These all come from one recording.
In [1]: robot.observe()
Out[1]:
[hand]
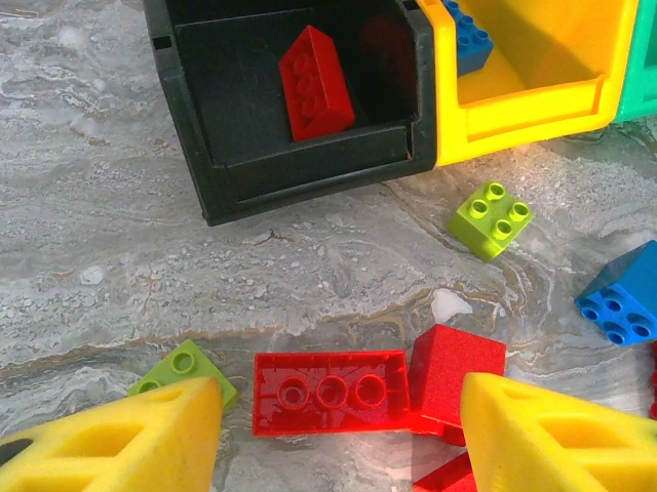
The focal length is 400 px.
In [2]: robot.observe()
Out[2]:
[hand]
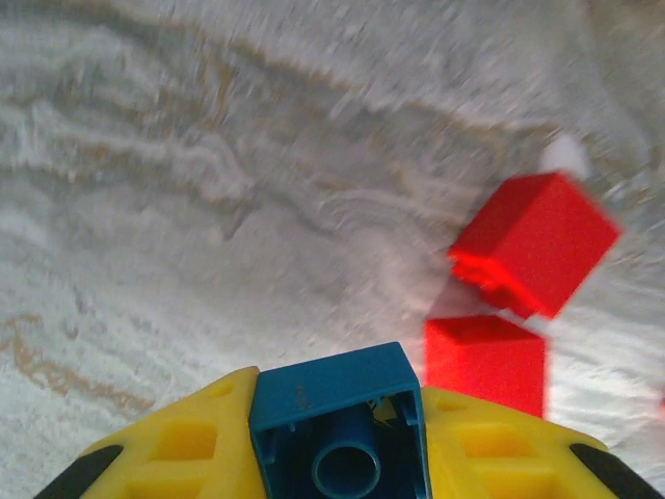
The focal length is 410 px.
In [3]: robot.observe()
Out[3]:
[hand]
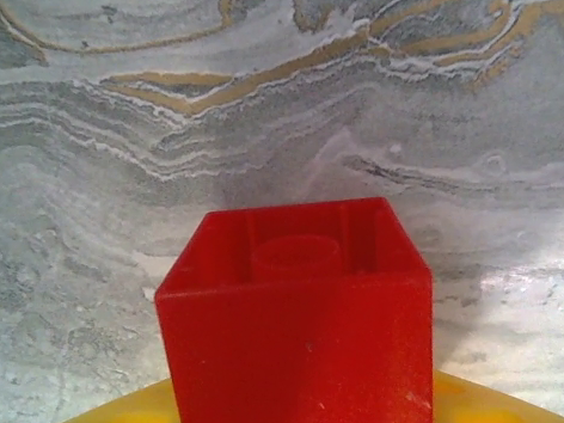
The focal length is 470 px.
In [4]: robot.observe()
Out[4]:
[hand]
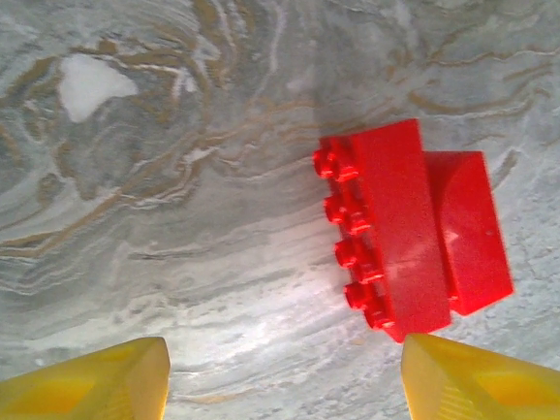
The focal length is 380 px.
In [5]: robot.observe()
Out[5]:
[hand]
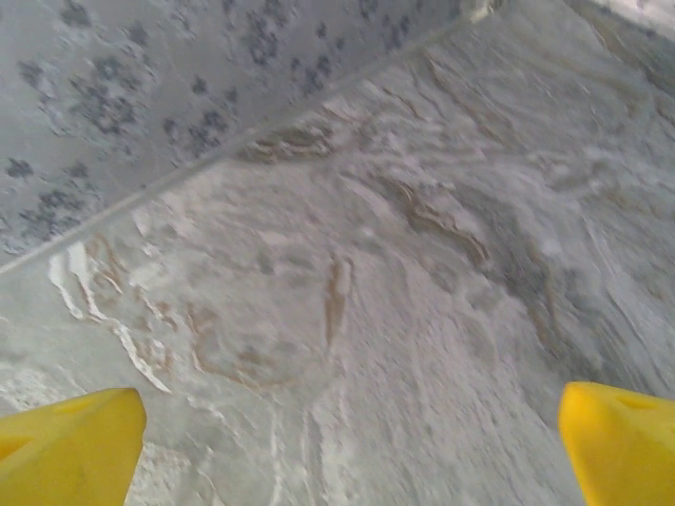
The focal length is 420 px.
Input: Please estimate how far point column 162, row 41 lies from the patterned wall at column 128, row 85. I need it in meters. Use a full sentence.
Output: The distance of point column 162, row 41 from the patterned wall at column 128, row 85 is about 0.032 metres.
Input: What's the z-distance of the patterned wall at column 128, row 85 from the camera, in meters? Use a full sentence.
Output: The z-distance from the camera to the patterned wall at column 128, row 85 is 0.234 metres.
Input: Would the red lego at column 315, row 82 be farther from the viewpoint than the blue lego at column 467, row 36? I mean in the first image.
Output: no
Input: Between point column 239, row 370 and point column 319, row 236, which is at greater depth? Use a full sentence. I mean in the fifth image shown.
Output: Out of point column 239, row 370 and point column 319, row 236, the one further from the camera is point column 319, row 236.
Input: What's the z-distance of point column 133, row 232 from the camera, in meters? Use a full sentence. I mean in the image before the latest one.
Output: The camera's distance to point column 133, row 232 comes out to 0.122 metres.
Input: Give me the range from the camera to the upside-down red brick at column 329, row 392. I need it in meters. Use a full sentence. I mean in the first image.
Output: Seen from the camera, the upside-down red brick at column 329, row 392 lies at a depth of 0.169 metres.
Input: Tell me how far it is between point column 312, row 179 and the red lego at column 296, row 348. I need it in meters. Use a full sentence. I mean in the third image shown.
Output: In the real scene, point column 312, row 179 and the red lego at column 296, row 348 are separated by 0.035 metres, point to point.
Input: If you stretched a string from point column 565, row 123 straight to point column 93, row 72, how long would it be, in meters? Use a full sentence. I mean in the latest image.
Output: The vector from point column 565, row 123 to point column 93, row 72 has a length of 0.325 metres.
